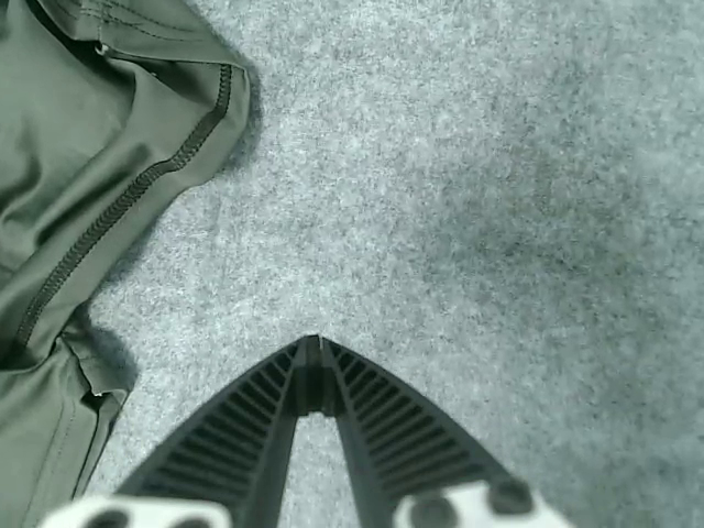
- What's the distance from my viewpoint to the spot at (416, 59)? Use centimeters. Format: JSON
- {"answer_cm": 22.2}
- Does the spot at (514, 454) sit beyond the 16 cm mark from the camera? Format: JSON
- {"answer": true}
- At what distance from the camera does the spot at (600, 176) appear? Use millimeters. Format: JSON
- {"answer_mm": 215}
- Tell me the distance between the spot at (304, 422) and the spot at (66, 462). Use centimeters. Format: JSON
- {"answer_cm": 11.1}
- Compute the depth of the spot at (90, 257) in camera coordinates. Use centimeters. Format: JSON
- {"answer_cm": 21.0}
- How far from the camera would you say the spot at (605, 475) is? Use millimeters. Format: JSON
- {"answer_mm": 215}
